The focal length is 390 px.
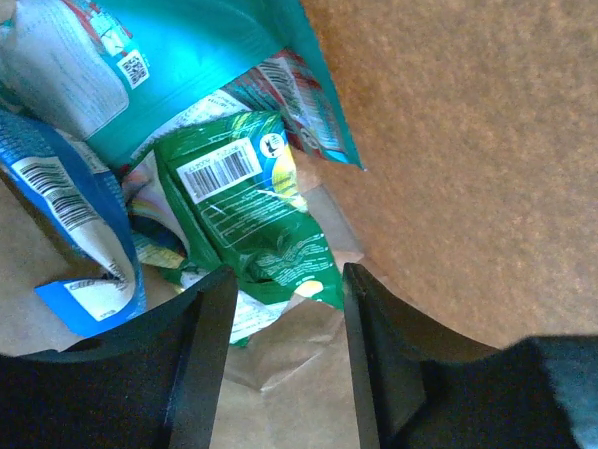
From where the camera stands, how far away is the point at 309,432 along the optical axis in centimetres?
23.9

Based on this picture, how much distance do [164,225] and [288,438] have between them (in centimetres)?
15.1

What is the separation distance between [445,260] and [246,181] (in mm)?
110

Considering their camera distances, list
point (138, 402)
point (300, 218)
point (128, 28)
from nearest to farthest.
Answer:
point (138, 402), point (128, 28), point (300, 218)

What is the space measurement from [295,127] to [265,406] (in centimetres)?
18.0

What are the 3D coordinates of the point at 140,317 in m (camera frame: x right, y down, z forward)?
(-0.038, 0.022, 0.094)

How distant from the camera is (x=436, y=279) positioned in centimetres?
22.5

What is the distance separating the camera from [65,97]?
17.9cm

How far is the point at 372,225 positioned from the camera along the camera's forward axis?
10.20 inches

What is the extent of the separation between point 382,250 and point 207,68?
0.560 feet

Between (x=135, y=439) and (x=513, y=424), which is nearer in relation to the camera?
(x=513, y=424)

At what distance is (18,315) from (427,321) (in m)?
0.157

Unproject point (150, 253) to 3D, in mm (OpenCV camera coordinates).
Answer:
(-83, 16, 220)

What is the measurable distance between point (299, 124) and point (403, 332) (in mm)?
129

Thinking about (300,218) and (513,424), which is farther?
(300,218)

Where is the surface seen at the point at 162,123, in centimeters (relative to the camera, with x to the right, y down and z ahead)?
(-6.2, -4.6, 18.0)

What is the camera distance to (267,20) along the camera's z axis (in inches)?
5.72

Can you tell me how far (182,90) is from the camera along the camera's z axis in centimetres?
16.7

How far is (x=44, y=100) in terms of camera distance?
183 mm

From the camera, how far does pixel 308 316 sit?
28.9 cm

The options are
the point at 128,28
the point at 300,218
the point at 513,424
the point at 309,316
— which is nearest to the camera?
the point at 513,424

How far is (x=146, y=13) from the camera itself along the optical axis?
148mm
